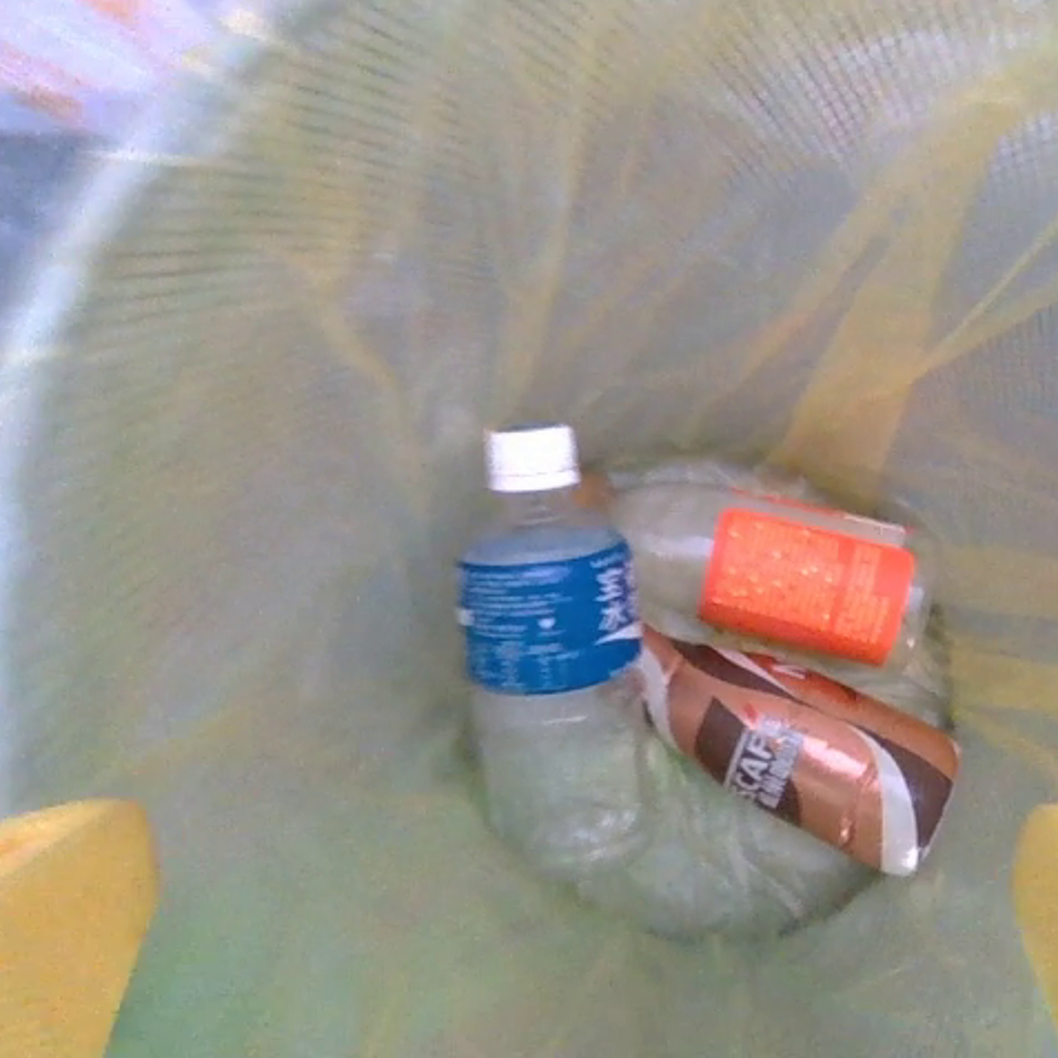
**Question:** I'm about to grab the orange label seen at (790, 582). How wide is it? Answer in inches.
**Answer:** 1.9 inches wide.

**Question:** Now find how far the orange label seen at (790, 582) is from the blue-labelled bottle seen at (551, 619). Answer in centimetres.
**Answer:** They're about 10.8 centimetres apart.

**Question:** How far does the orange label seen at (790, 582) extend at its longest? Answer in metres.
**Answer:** Around 0.076 metres long.

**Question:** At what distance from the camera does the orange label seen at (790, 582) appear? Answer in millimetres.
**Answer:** About 339 millimetres.

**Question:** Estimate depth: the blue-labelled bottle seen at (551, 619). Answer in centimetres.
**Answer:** It's roughly 28.3 centimetres from the lens.

